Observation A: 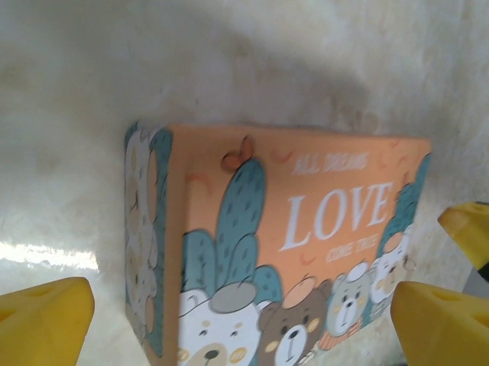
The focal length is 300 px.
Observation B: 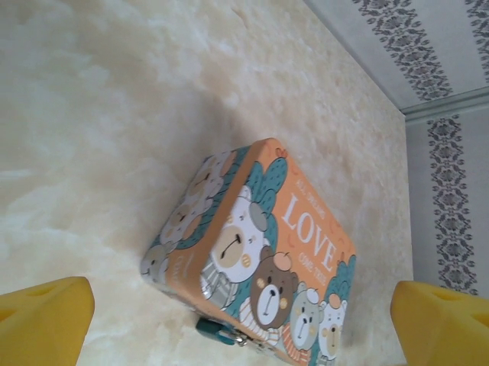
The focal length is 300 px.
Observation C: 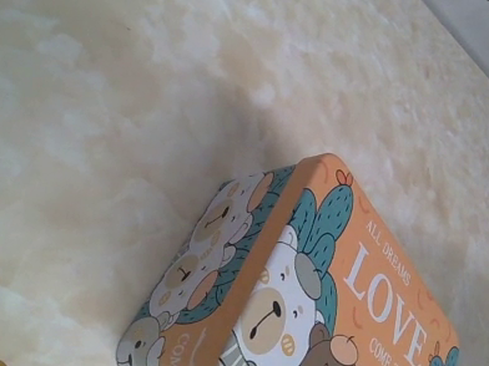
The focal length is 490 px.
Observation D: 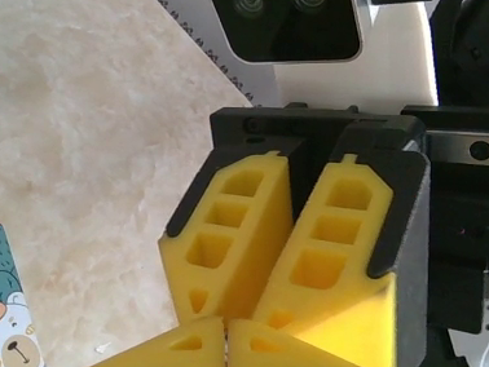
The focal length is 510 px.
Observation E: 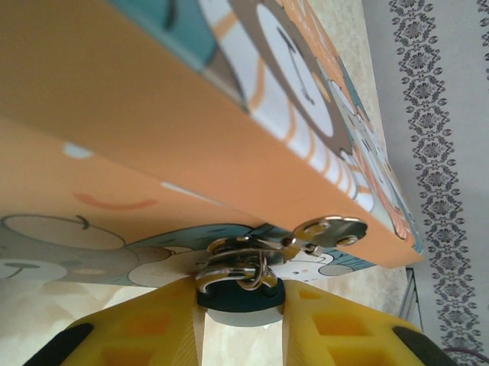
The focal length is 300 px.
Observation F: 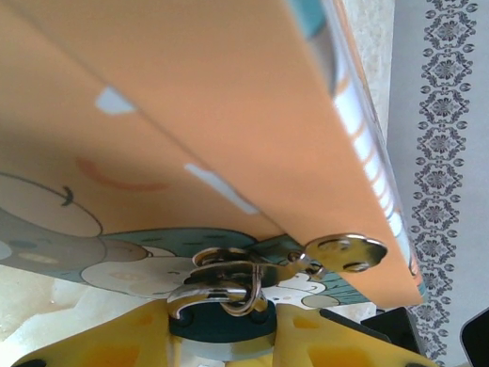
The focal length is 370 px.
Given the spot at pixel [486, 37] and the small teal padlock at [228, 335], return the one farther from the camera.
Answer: The spot at pixel [486, 37]
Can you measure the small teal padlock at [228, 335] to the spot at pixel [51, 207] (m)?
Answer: About 0.046m
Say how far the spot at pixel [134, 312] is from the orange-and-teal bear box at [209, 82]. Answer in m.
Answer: About 0.062m
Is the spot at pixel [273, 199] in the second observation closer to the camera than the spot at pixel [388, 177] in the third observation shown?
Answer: Yep
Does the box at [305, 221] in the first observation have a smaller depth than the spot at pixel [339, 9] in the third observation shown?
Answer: Yep
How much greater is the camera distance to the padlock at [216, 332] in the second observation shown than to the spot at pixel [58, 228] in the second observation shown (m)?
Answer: About 0.048m
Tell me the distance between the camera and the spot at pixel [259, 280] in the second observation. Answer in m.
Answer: About 0.200m
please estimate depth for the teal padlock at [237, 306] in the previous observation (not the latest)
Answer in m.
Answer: About 0.079m
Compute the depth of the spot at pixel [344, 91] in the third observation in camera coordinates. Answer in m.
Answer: About 0.394m
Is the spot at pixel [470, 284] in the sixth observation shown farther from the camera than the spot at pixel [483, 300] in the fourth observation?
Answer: Yep
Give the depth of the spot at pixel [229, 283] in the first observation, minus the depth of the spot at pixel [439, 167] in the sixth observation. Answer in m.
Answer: -0.519m
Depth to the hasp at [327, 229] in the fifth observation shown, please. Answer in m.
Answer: About 0.061m
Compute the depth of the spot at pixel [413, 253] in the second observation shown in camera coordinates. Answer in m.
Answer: About 0.742m
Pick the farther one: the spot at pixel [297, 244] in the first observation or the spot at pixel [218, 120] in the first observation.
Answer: The spot at pixel [218, 120] in the first observation
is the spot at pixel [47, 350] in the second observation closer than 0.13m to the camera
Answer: Yep
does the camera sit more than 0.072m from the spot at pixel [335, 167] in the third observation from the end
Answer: Yep
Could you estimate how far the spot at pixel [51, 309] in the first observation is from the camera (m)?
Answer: About 0.075m
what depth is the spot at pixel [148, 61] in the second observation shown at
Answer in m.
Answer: About 0.241m
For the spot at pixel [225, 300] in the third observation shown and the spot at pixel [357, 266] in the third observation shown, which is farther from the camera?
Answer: The spot at pixel [357, 266] in the third observation shown
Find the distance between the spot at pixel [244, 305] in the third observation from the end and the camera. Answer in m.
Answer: About 0.124m
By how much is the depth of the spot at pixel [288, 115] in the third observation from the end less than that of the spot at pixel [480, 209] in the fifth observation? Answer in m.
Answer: 0.405m
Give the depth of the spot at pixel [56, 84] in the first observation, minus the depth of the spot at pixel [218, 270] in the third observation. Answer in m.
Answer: -0.086m
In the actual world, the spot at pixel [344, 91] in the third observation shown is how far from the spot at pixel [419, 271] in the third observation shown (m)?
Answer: About 0.177m
